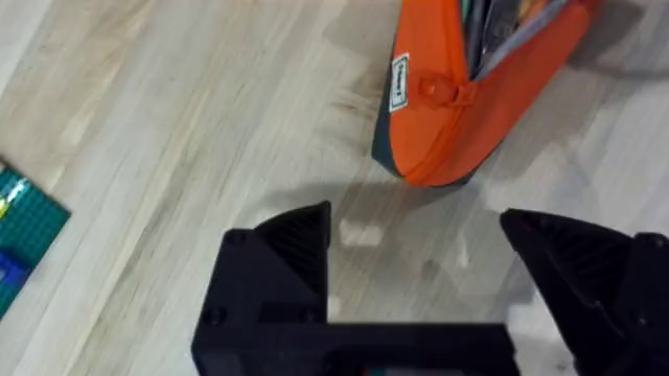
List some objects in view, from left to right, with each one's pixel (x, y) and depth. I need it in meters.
green building baseplate: [30, 220]; 0.332 m
orange pencil case: [436, 124]; 0.228 m

